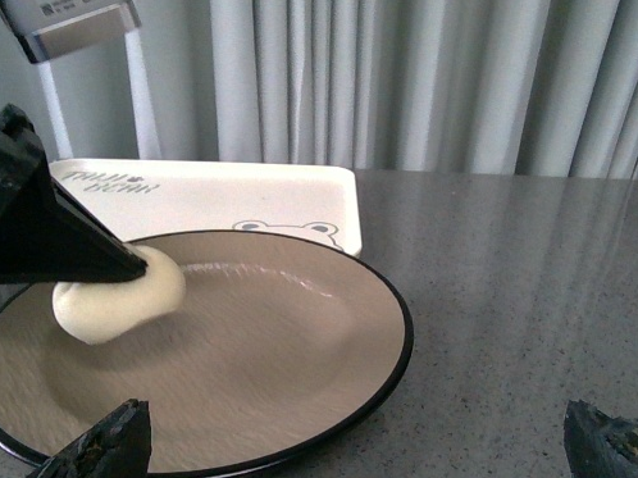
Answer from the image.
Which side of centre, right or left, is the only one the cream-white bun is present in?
left
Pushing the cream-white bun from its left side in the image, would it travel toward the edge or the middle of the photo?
the middle
